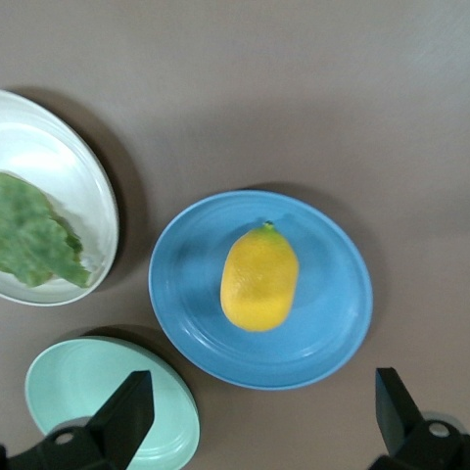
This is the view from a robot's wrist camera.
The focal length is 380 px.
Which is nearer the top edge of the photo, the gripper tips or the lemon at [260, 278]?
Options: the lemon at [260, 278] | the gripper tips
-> the lemon at [260, 278]
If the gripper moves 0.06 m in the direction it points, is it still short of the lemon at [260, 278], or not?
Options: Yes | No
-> Yes
